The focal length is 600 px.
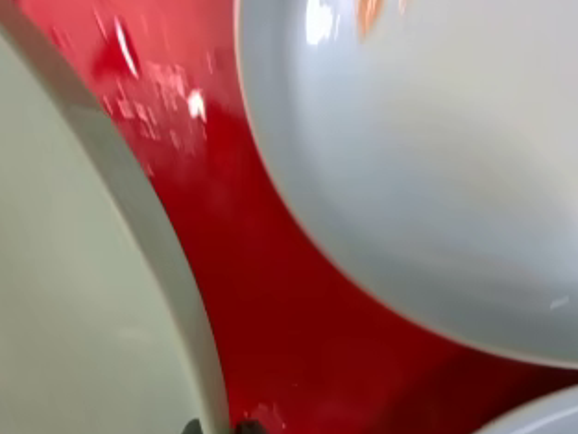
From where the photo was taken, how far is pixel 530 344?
0.572ft

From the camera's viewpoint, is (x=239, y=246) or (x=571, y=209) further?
(x=239, y=246)

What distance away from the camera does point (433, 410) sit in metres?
0.193

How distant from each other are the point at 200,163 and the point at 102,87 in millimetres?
48

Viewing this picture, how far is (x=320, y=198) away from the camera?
185mm

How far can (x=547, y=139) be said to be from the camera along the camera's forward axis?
0.171 m

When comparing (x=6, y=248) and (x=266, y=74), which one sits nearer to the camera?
(x=6, y=248)

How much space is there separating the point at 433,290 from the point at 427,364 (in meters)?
0.026

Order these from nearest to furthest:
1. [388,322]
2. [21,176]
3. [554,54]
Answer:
[21,176], [554,54], [388,322]

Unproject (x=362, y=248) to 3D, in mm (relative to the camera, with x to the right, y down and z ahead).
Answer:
(22, 10, 184)

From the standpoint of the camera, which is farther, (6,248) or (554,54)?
(554,54)

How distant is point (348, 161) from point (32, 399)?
111 mm

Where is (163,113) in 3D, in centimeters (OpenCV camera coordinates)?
(-4.5, -3.7, 21.0)

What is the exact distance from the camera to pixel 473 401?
0.189m

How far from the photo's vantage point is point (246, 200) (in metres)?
0.204

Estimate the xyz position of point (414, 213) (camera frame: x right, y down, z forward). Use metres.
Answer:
(0.037, -0.001, 0.184)

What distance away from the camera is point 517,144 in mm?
173

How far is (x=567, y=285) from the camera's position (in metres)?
0.178

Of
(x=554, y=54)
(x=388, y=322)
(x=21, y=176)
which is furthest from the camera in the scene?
(x=388, y=322)

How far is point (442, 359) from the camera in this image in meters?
0.191

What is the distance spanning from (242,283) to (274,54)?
7.7cm

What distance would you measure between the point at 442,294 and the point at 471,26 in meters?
0.077
